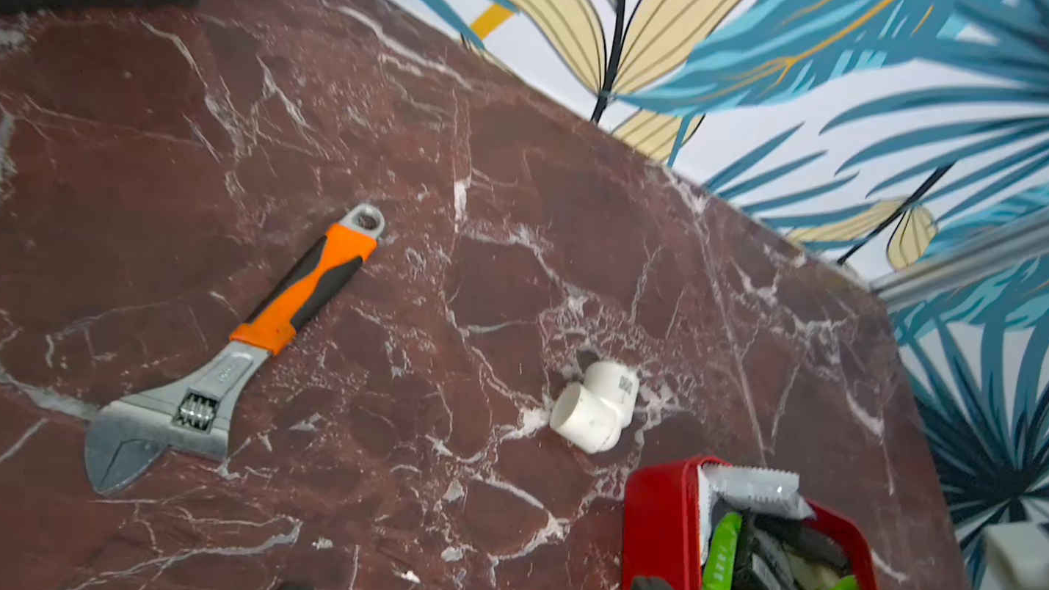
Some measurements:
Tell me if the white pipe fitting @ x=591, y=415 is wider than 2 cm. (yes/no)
Yes

